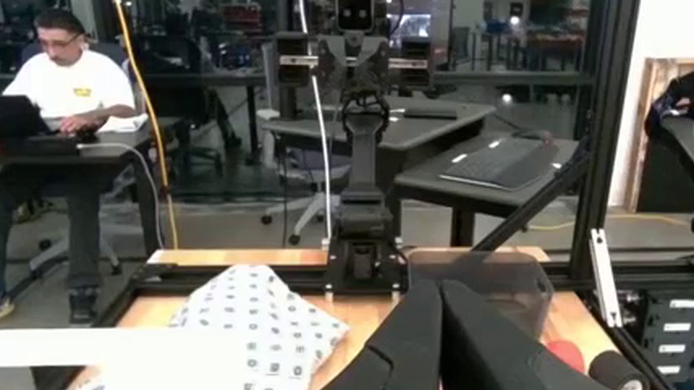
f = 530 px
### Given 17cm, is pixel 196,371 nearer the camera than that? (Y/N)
N

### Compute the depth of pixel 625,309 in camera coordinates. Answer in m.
0.867

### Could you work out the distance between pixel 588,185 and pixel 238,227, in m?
2.383

